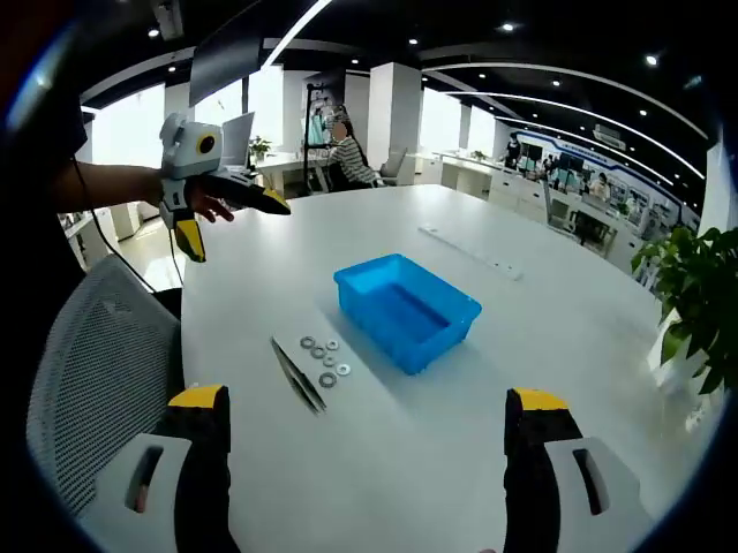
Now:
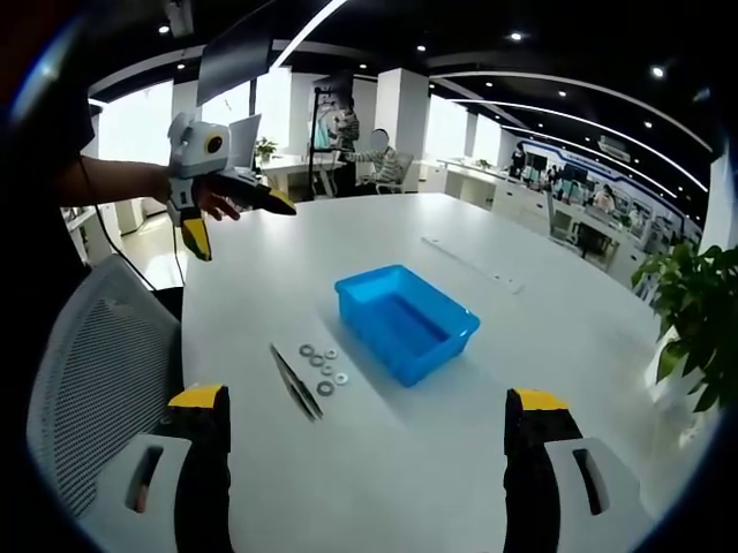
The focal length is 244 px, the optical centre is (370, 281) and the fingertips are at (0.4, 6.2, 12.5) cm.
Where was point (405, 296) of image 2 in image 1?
[405, 285]
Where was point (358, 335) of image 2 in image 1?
[359, 325]
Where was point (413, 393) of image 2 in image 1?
[416, 381]
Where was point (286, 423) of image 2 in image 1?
[288, 417]
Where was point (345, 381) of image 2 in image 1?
[347, 372]
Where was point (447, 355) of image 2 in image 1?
[450, 342]
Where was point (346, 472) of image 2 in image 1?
[351, 466]
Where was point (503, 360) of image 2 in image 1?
[505, 346]
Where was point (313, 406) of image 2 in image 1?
[316, 399]
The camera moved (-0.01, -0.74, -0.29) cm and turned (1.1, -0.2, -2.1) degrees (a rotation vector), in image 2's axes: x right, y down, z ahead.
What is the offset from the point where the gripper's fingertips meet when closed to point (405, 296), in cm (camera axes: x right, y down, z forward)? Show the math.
In image 1: (405, 285)
Lens distortion: small
With the camera's turn undone = (405, 285) rotated by (-1.1, 0.2, 2.1) degrees = (406, 291)
Parallax in y = 291 - 296 = -5 px, too small to triangulate
Depth: about 38.7 cm
Right of the camera = (x - centre x) * depth / focal length = (405 - 370) * 38.7 / 244 = 5.6 cm
Down from the camera = (y - centre y) * depth / focal length = (296 - 281) * 38.7 / 244 = 2.4 cm
From the fingertips = (right, down, depth) - fingertips = (5.6, 2.4, 38.7) - (0.4, 6.2, 12.5) = (5.2, -3.8, 26.2) cm
If I closed now, would that point be between the fingertips? no
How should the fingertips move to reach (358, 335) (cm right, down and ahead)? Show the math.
In image 1: (359, 325)
Lens distortion: small
With the camera's turn undone = (359, 325) rotated by (-1.1, 0.2, 2.1) degrees = (358, 329)
Parallax in y = 329 - 335 = -6 px, too small to triangulate
Depth: about 31.8 cm
Right of the camera: about -1.6 cm
Down from the camera: about 7.2 cm
From the fingertips = (right, down, depth) - fingertips = (-1.6, 7.2, 31.8) - (0.4, 6.2, 12.5) = (-2.0, 1.0, 19.3) cm
If I closed now, would that point be between the fingertips? no
